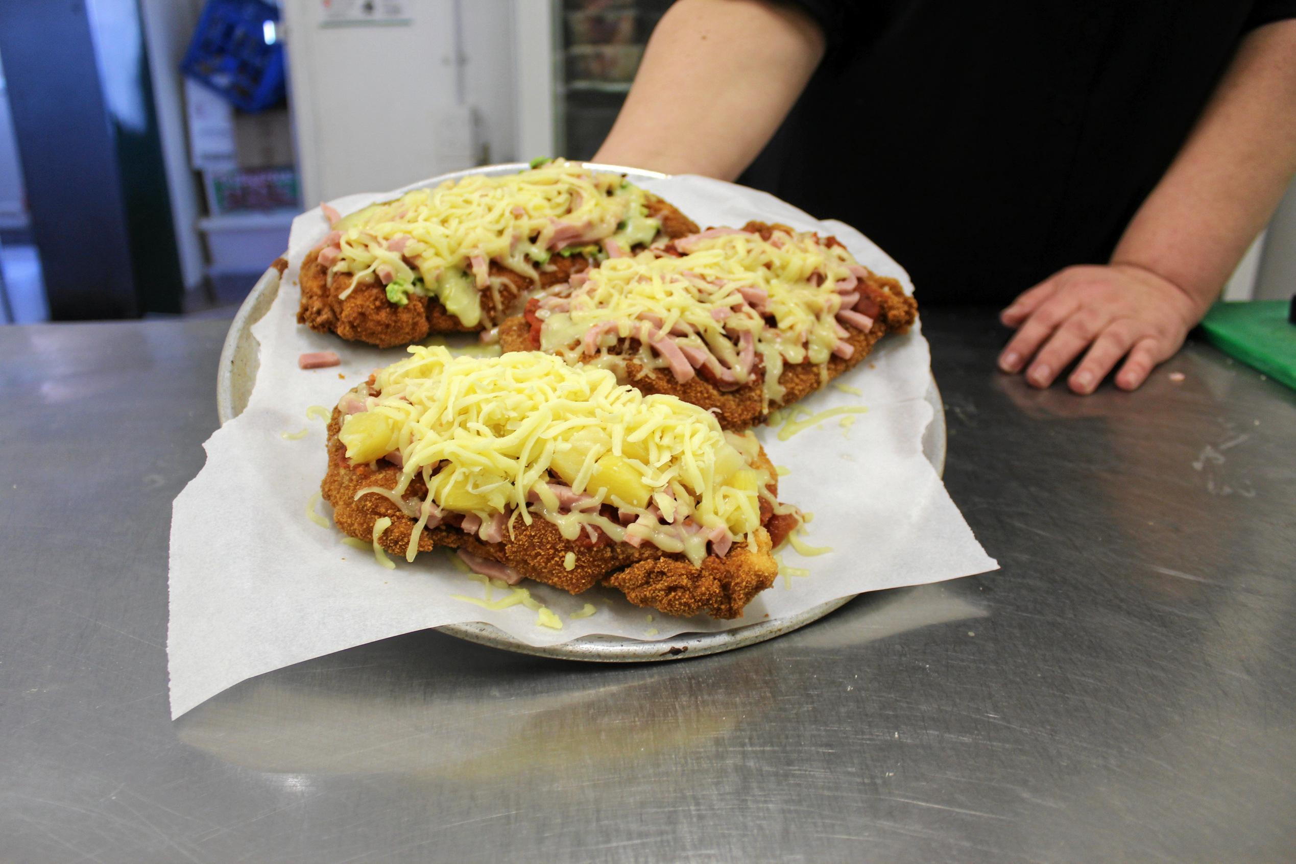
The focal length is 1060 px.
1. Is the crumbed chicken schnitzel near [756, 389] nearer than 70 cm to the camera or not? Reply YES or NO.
YES
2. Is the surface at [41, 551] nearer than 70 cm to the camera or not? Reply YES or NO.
YES
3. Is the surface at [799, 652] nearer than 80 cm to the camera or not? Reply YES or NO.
YES
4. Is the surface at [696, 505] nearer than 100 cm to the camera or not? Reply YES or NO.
YES
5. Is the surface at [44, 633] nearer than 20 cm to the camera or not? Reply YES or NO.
NO
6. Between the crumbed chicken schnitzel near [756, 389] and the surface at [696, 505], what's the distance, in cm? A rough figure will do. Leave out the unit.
14
